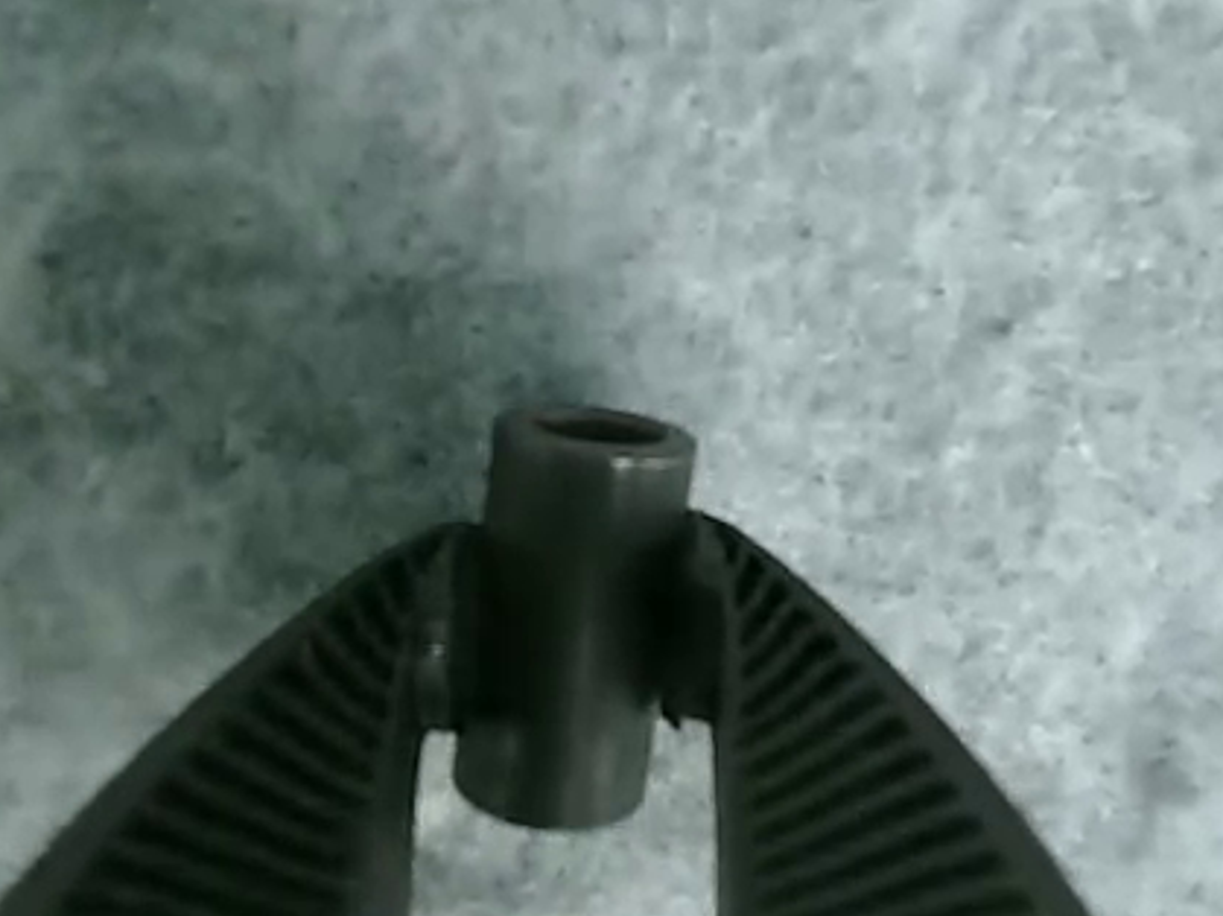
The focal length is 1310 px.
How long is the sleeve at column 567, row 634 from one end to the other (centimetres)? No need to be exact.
4 cm
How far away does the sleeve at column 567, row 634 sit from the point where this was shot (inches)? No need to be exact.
5 in
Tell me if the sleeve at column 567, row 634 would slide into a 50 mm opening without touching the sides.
yes
